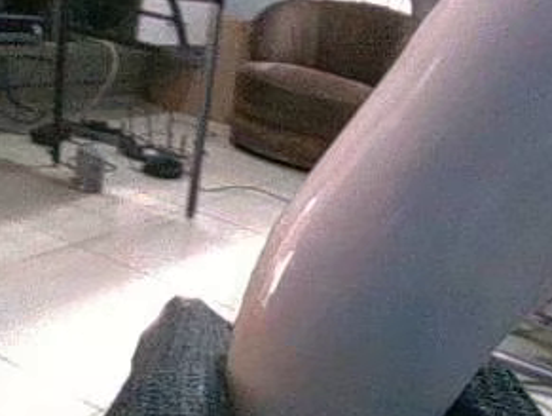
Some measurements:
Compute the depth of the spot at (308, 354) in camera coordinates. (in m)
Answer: That's 0.067 m.
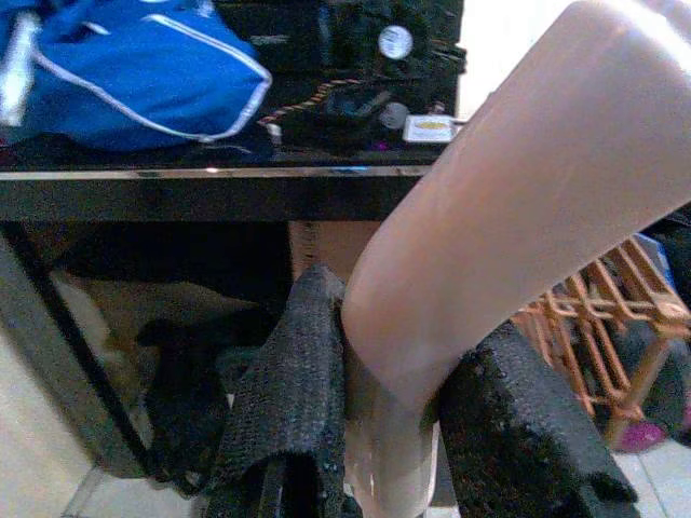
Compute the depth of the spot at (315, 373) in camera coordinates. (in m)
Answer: That's 0.061 m.
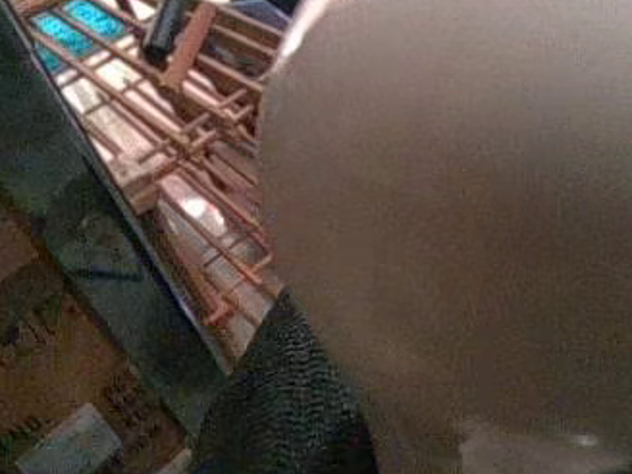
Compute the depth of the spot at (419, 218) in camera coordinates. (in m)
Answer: That's 0.056 m.
